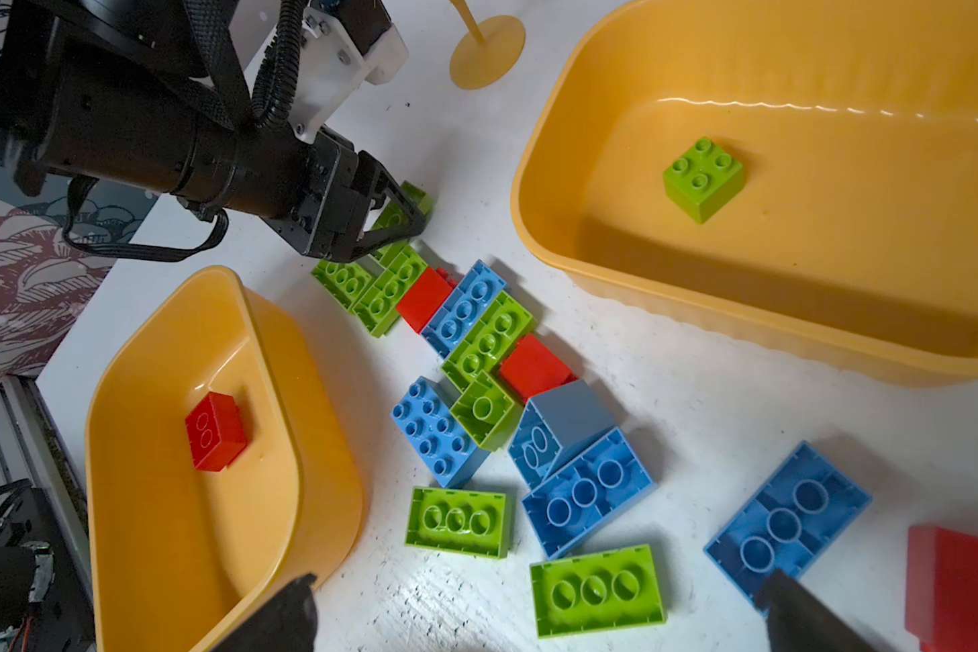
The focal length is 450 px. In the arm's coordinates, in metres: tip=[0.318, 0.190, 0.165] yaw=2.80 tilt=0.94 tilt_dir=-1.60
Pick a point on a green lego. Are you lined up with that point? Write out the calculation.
Green lego: at (595, 593)
Going straight down, the gripper lands at: (655, 571)
Error right in the image ≈ -0.030 m
Error up in the image ≈ -0.009 m
Image right, in the arm's axes = (cos(yaw), sin(yaw)) = (cos(2.80), sin(2.80)) = (-0.942, 0.335)
Image up, in the arm's axes = (-sin(yaw), cos(yaw)) = (-0.335, -0.942)
Move = error right * image right + error up * image up = -0.030 * (-0.942, 0.335) + (-0.009) * (-0.335, -0.942) = (0.031, -0.002) m
Goal = tip + move = (0.318, 0.190) + (0.031, -0.002) = (0.349, 0.188) m
Distance to move = sqrt(0.031^2 + (-0.002)^2) = 0.031 m
Lined up (within 0.02 m)? 0.031 >= 0.02, so no
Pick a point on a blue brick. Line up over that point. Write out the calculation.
Blue brick: at (577, 501)
Going straight down, the gripper lands at: (655, 571)
Error right in the image ≈ -0.032 m
Error up in the image ≈ 0.030 m
Image right, in the arm's axes = (cos(yaw), sin(yaw)) = (cos(2.80), sin(2.80)) = (-0.942, 0.335)
Image up, in the arm's axes = (-sin(yaw), cos(yaw)) = (-0.335, -0.942)
Move = error right * image right + error up * image up = -0.032 * (-0.942, 0.335) + 0.030 * (-0.335, -0.942) = (0.020, -0.039) m
Goal = tip + move = (0.318, 0.190) + (0.020, -0.039) = (0.338, 0.151) m
Distance to move = sqrt(0.020^2 + (-0.039)^2) = 0.044 m
Lined up to begin with (within 0.02 m)? 0.044 >= 0.02, so no
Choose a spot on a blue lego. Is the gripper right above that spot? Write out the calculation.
Blue lego: at (810, 501)
Going straight down, the gripper lands at: (655, 571)
Error right in the image ≈ 0.070 m
Error up in the image ≈ 0.026 m
Image right, in the arm's axes = (cos(yaw), sin(yaw)) = (cos(2.80), sin(2.80)) = (-0.942, 0.335)
Image up, in the arm's axes = (-sin(yaw), cos(yaw)) = (-0.335, -0.942)
Move = error right * image right + error up * image up = 0.070 * (-0.942, 0.335) + 0.026 * (-0.335, -0.942) = (-0.075, -0.001) m
Goal = tip + move = (0.318, 0.190) + (-0.075, -0.001) = (0.243, 0.189) m
Distance to move = sqrt((-0.075)^2 + (-0.001)^2) = 0.075 m
Lined up (within 0.02 m)? 0.075 >= 0.02, so no
